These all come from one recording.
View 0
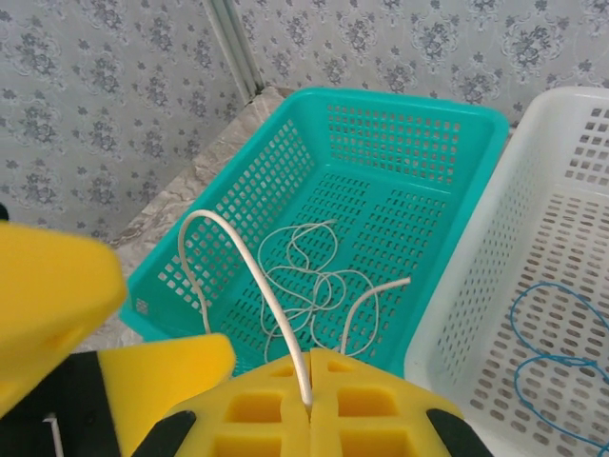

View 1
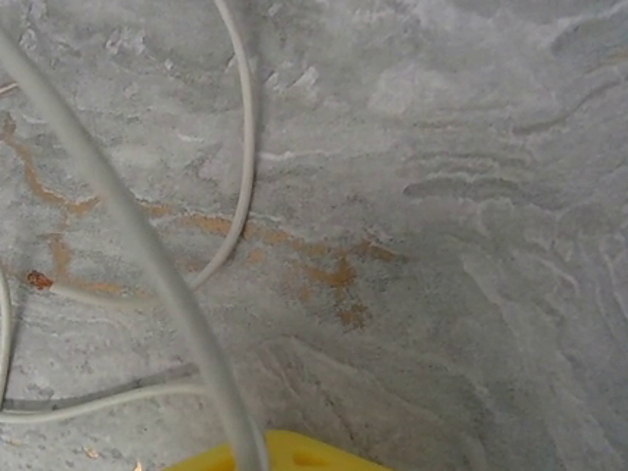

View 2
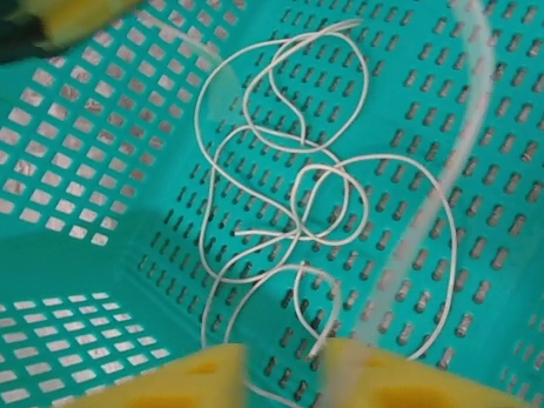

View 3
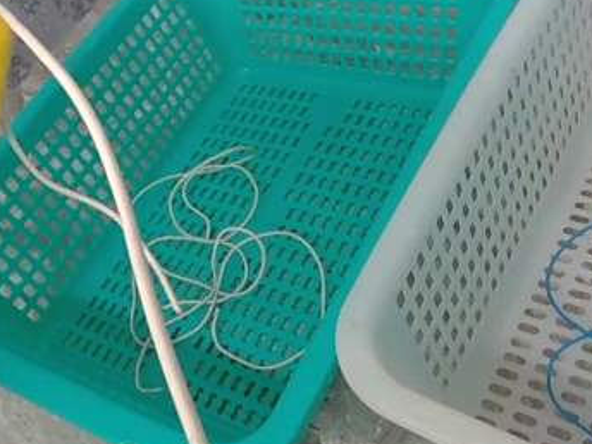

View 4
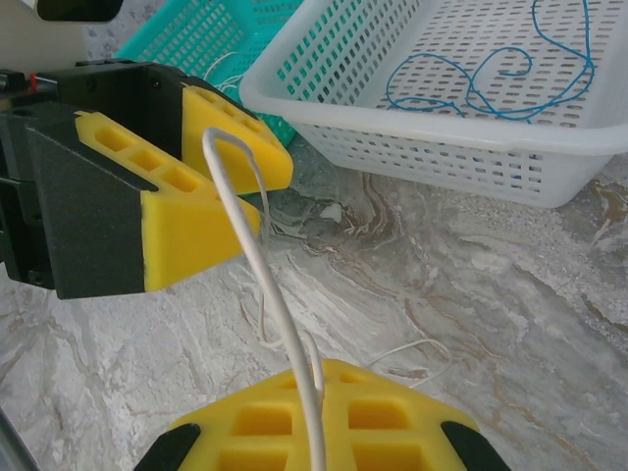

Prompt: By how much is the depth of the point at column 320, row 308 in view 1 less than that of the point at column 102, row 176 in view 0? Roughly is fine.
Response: 19 inches

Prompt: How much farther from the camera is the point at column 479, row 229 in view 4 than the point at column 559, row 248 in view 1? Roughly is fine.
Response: 7 inches

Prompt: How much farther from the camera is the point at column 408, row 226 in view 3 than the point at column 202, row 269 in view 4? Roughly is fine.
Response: 6 inches

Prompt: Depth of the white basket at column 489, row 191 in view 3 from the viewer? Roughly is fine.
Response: about 13 inches

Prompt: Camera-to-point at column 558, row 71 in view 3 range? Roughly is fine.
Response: about 15 inches

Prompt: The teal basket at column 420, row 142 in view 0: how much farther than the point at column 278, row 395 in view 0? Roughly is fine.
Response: about 14 inches

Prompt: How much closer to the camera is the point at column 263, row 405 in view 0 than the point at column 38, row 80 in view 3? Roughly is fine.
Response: 22 inches

